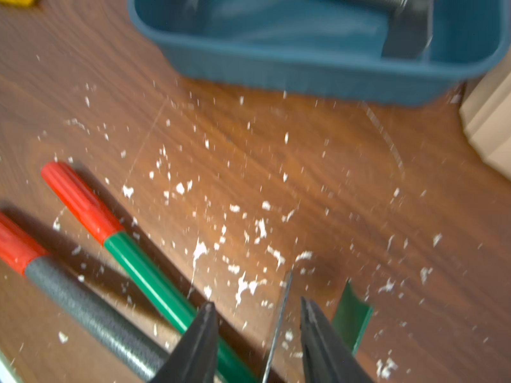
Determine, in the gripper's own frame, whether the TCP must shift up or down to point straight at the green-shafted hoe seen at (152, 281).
down
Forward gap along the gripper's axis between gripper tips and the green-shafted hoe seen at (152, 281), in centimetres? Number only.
8.0
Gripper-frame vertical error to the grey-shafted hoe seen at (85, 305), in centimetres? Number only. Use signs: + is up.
-7.2
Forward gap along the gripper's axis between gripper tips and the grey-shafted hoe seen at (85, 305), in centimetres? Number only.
5.9
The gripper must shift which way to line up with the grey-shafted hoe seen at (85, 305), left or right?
left
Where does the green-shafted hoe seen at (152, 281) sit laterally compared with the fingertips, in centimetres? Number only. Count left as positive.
9.9
